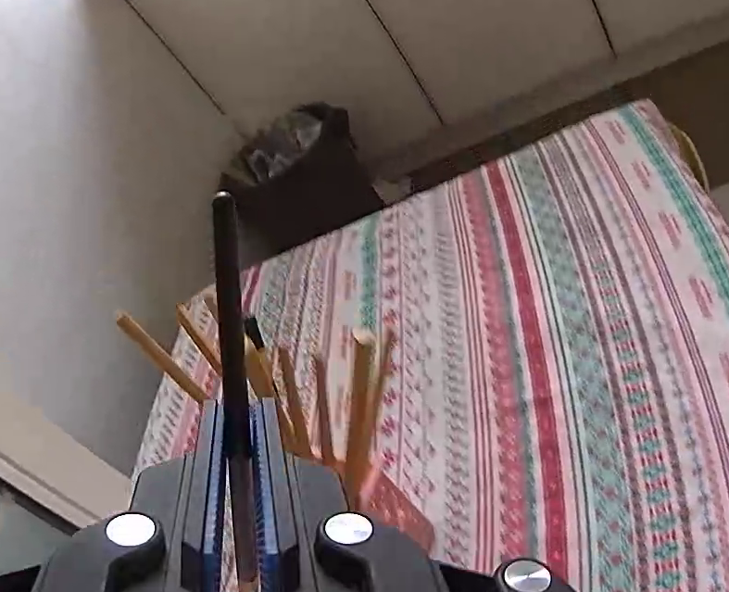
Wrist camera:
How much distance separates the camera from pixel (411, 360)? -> I'd say 48.3 centimeters.
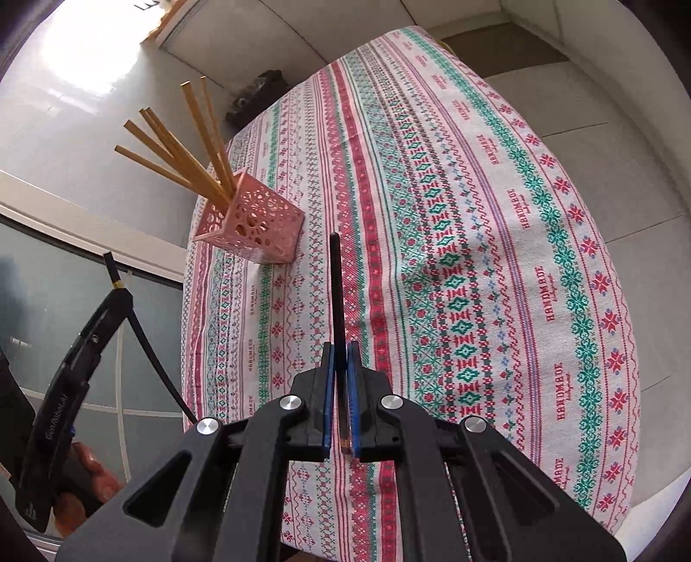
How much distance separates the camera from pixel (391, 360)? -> I'd say 20.7 centimeters.
